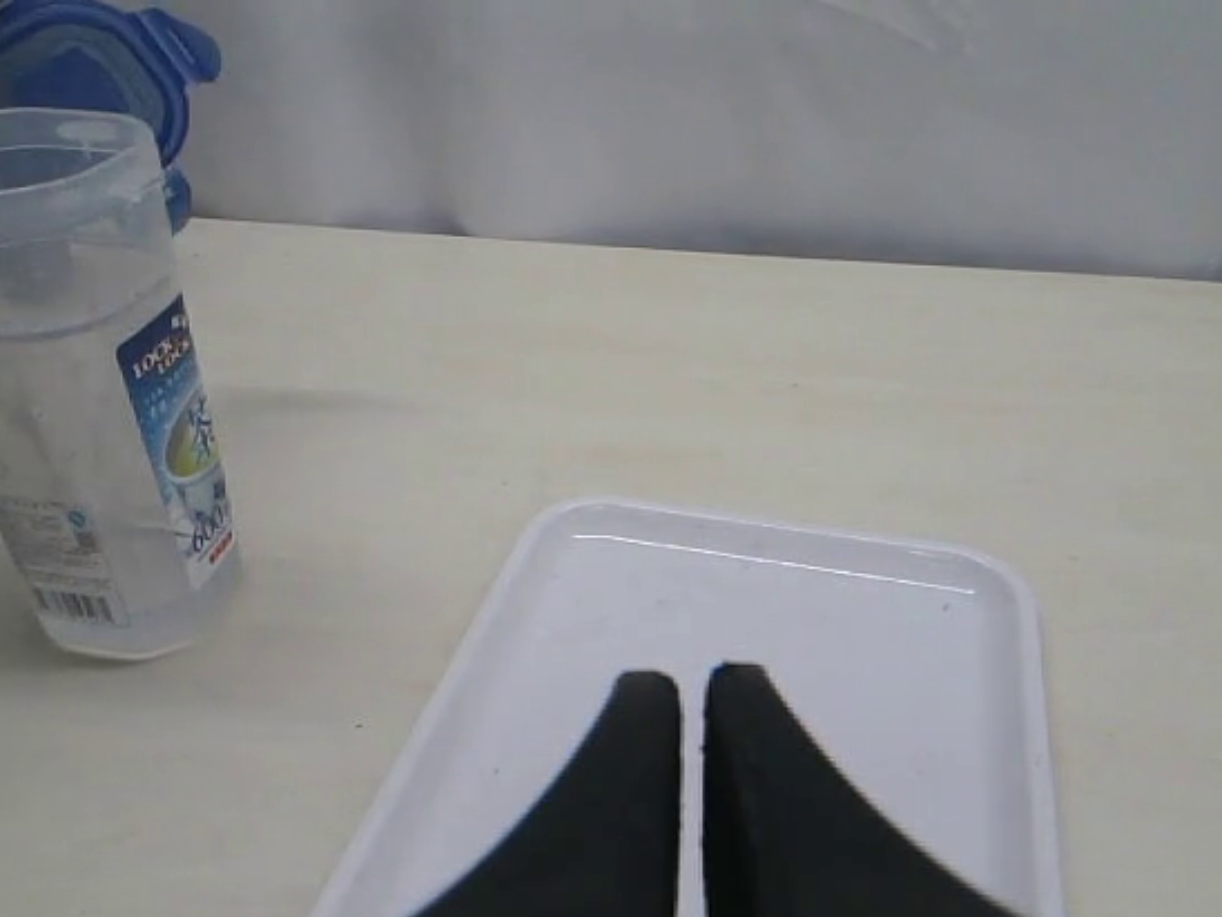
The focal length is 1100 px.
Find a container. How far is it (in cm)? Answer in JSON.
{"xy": [72, 391], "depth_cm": 33.3}
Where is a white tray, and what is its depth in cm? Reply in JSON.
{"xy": [902, 648], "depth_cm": 41.6}
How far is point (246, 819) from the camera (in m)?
0.347
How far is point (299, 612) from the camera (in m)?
0.427
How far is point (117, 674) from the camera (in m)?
0.397
